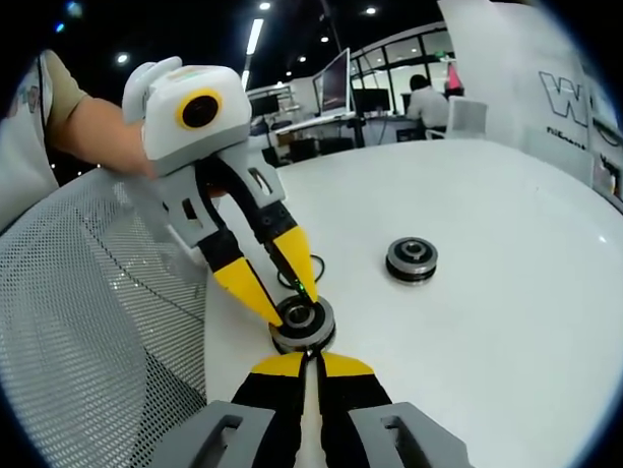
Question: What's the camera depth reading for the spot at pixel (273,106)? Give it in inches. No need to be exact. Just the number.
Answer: 109

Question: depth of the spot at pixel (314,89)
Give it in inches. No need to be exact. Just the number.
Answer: 159

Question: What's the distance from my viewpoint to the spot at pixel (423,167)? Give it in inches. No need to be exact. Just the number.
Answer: 16

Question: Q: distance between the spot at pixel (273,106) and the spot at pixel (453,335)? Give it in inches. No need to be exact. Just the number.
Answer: 133

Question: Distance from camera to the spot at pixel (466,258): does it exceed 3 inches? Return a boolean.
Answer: true

